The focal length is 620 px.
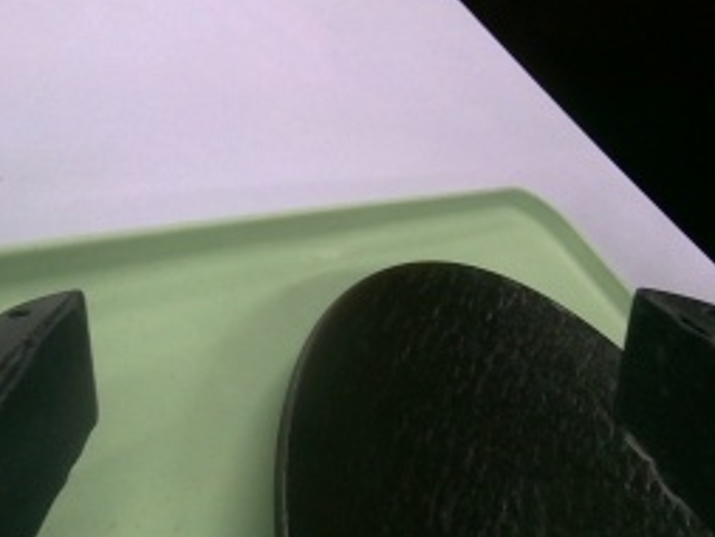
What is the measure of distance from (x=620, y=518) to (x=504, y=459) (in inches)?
1.78

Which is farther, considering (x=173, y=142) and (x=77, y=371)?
(x=173, y=142)

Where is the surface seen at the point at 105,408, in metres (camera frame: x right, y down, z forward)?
(-0.059, 0.033, 0.138)

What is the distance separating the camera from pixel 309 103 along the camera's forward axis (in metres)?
0.301

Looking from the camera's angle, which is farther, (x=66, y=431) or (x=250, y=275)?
(x=250, y=275)

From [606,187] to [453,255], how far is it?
26.1 centimetres

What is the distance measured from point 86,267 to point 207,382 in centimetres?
4.4

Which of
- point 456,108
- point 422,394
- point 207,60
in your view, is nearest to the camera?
point 422,394

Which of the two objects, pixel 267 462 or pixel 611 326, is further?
pixel 611 326

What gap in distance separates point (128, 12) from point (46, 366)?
225mm

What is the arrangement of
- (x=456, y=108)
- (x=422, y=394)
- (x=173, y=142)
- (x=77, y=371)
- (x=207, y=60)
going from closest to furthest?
(x=77, y=371), (x=422, y=394), (x=173, y=142), (x=207, y=60), (x=456, y=108)

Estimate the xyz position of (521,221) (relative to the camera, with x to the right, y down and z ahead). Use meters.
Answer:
(0.088, -0.025, 0.347)

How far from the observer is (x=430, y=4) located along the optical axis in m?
0.540

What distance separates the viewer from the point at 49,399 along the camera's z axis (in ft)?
0.266

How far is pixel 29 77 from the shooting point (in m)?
0.198

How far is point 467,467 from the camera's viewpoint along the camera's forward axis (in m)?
0.180

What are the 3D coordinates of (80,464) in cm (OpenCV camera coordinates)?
(-6.0, 4.3, 12.7)

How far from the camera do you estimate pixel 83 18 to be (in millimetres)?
237

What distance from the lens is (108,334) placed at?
0.150 metres

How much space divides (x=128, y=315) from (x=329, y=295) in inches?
2.94

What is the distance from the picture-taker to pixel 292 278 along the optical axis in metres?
0.206

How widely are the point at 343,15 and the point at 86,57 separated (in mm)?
219

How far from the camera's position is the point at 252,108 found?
266mm
